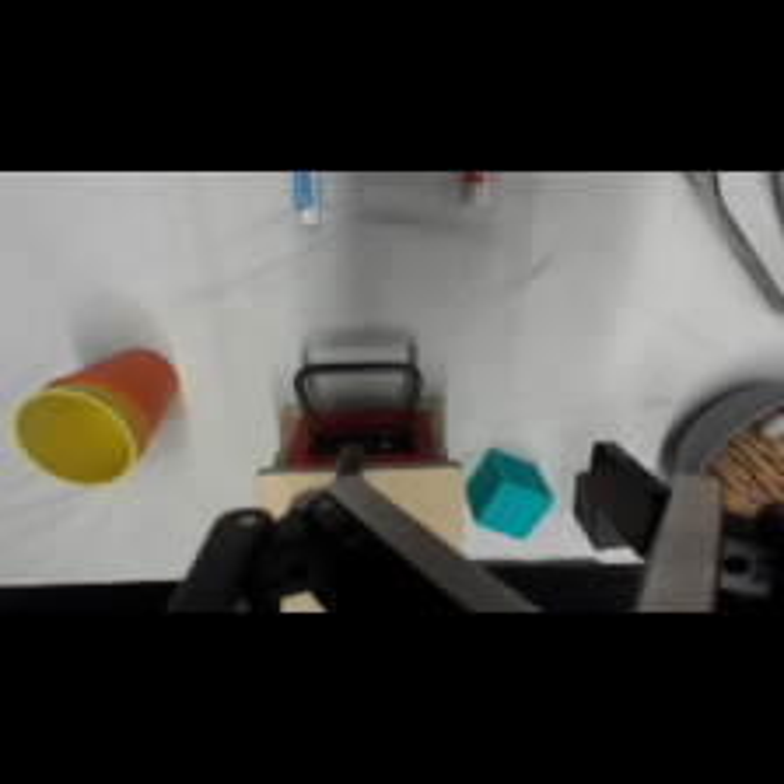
Query: If this photo were turned upside down, would the orange cup show up to the left or right of the blue marker at (309, 208)?
Result: right
Query: If a zoomed-in crop is centered on the blue marker at (309, 208) and I want it on the teal block at (509, 495) instead, which way do I slide the crop, right or left?
Result: right
Query: If the orange cup were pushed directly toward the centre of the photo, which way would it move in the image, right or left?
Result: right
